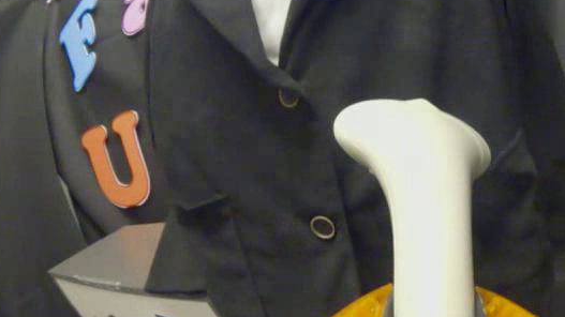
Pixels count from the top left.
measured depth of the spot at (x=382, y=271) ... 28 cm
lens-to-black jacket at (x=387, y=82) distance ... 26 cm
nearer of the spot at (x=486, y=10) and the spot at (x=274, y=262) ... the spot at (x=486, y=10)
the spot at (x=242, y=225) distance from viewpoint ... 32 cm
which nearer the spot at (x=478, y=18) or the spot at (x=316, y=12) ... the spot at (x=478, y=18)
Distance (the black jacket at (x=387, y=82), the spot at (x=382, y=271)) ... 18 cm
d(the spot at (x=291, y=59), the spot at (x=478, y=18)) ... 16 cm
viewer distance to the spot at (x=291, y=59) ... 29 cm
